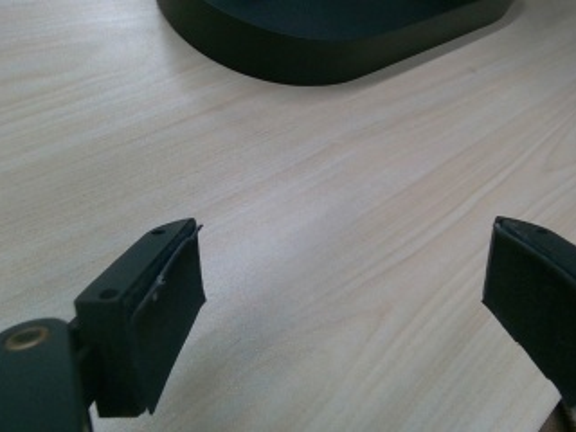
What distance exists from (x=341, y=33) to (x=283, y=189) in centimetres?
12.3

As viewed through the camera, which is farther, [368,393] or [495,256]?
[368,393]

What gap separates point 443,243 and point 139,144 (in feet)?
0.47

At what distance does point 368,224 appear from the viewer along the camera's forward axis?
17.6 centimetres

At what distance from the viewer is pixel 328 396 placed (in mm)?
138

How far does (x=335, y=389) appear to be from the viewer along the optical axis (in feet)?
0.46

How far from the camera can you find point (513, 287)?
86mm

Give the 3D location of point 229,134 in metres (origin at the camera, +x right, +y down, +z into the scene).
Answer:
(-0.027, -0.039, 0.186)

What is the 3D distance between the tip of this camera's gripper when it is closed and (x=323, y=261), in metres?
0.05

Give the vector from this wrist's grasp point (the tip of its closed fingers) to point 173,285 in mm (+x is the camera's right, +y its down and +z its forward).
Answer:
(-39, 7, -30)

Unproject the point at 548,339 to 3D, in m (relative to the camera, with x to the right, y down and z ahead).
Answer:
(0.053, 0.025, 0.076)

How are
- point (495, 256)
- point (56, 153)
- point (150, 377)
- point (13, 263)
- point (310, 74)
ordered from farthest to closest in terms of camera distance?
point (310, 74)
point (56, 153)
point (13, 263)
point (495, 256)
point (150, 377)

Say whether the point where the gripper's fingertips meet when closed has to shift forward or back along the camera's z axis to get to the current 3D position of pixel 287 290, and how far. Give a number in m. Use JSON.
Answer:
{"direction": "forward", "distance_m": 0.041}

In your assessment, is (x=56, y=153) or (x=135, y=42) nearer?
(x=56, y=153)

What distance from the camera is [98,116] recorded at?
17.6 cm

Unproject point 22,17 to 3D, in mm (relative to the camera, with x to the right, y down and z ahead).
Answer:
(-128, -97, 195)

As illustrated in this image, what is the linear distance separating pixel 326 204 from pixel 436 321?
0.07 m

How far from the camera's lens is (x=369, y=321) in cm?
15.4

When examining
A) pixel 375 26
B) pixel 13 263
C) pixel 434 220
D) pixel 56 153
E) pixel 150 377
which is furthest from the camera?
pixel 375 26

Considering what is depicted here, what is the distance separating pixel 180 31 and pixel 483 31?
0.21 m

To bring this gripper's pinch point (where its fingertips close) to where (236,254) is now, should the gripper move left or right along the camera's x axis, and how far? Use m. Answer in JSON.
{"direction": "left", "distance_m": 0.035}

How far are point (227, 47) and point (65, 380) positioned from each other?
0.581 feet

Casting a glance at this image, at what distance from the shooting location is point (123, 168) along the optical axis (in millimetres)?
166

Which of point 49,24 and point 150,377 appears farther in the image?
point 49,24

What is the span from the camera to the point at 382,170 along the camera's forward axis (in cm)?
19.3

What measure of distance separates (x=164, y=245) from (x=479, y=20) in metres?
0.28

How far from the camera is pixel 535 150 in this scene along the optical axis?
0.735 feet
